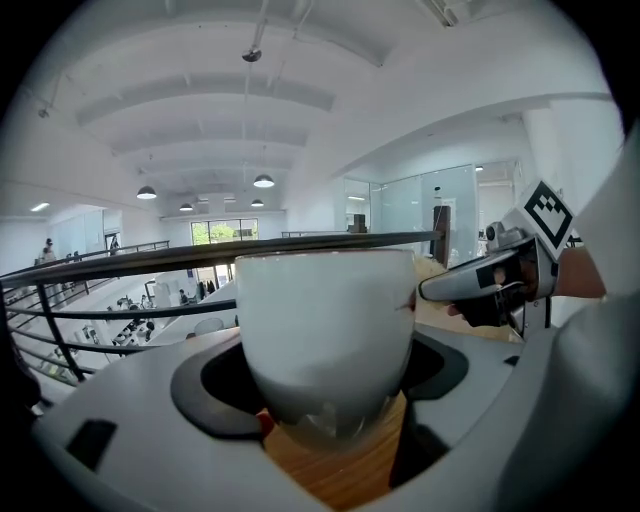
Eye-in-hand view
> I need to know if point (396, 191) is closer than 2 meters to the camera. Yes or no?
No
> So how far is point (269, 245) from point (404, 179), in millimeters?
Approximately 4481 millimeters
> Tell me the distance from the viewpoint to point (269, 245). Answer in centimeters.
Approximately 58.3 centimeters
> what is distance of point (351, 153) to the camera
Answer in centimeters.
Approximately 242.7 centimeters
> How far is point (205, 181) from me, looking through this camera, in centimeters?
Approximately 389.9 centimeters
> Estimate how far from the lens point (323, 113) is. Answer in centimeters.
Approximately 273.3 centimeters
